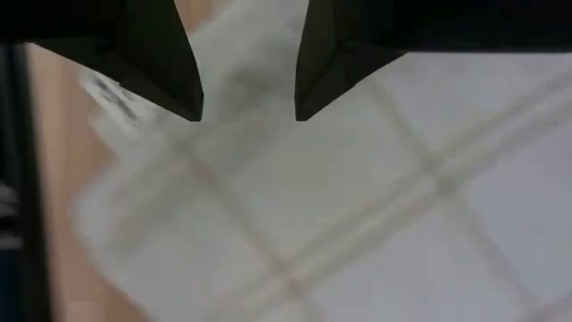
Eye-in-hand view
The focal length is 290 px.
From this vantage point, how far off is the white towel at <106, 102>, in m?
About 0.139 metres.
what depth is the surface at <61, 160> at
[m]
Roughly 0.144 metres.
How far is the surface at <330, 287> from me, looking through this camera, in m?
Roughly 0.136 metres from the viewpoint.
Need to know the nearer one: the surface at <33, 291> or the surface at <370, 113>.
the surface at <370, 113>
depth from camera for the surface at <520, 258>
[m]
Roughly 0.125 metres from the viewpoint.
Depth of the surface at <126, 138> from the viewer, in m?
Somewhere near 0.139 metres.
